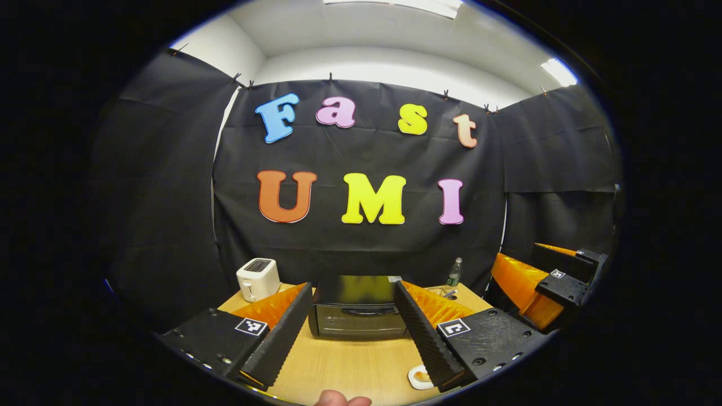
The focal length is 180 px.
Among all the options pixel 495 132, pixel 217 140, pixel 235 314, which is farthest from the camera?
pixel 495 132

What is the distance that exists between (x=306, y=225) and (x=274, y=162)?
0.40m

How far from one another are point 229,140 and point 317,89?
0.59 metres

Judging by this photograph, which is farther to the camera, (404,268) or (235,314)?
(404,268)

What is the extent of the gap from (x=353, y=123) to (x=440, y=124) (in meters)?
0.49

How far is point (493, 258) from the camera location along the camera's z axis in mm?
813

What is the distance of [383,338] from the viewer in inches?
15.19

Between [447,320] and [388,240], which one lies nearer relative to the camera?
[447,320]

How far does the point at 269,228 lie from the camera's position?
804mm

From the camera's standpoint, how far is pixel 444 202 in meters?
0.85

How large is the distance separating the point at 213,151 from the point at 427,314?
1.04m

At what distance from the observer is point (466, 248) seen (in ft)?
2.75

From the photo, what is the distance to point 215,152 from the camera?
68.0 centimetres

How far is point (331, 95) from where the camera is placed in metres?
0.82

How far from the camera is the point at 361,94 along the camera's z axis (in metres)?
0.83

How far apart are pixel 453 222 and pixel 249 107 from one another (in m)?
1.35

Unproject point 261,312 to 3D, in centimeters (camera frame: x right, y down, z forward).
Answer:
(-6.0, 7.1, 7.9)

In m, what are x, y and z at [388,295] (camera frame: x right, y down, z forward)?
(0.074, 0.257, 0.414)

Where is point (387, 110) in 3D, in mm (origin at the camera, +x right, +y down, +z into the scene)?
(150, -607, 843)

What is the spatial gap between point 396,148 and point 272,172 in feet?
2.10

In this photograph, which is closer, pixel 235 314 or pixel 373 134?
pixel 235 314

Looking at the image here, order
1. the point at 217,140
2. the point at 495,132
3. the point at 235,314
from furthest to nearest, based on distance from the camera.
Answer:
the point at 495,132, the point at 217,140, the point at 235,314

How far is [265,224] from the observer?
0.80 meters
